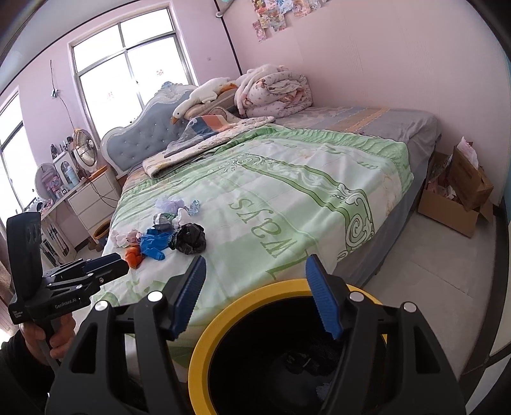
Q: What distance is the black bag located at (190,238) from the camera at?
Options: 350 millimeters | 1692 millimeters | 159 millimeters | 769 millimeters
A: 350 millimeters
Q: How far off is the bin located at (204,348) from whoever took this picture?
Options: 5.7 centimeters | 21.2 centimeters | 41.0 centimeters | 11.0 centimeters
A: 21.2 centimeters
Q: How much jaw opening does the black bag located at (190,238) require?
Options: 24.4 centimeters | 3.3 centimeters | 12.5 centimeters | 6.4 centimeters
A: 6.4 centimeters
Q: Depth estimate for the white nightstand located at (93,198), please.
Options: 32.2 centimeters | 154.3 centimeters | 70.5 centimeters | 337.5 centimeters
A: 154.3 centimeters
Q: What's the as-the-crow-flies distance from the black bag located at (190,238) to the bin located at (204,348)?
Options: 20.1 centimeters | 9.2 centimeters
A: 20.1 centimeters
